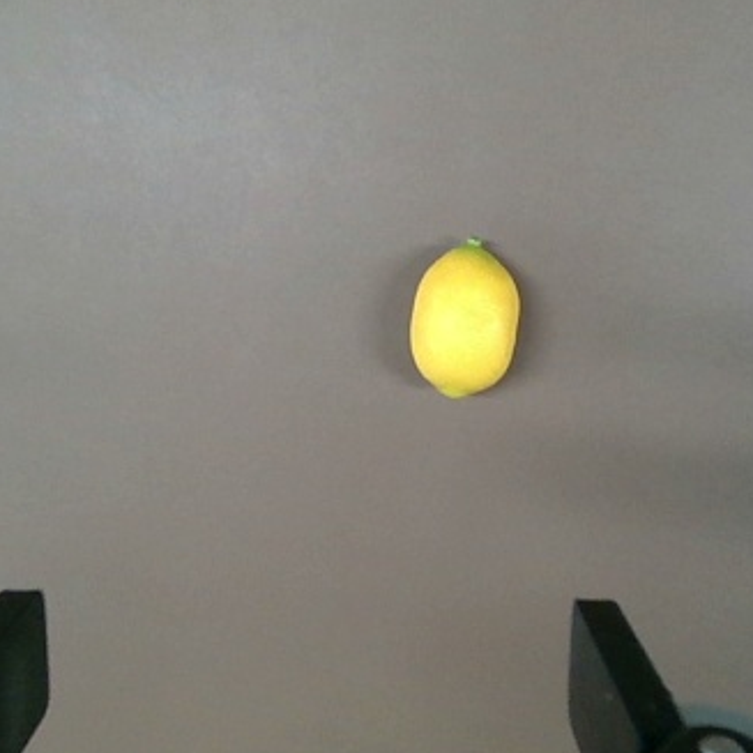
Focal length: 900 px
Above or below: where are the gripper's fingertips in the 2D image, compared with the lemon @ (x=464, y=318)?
Below.

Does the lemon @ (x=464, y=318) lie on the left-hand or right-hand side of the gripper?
Right.

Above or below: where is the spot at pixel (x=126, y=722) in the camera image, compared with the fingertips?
Below.

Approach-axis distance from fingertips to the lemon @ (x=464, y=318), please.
~0.344 m.

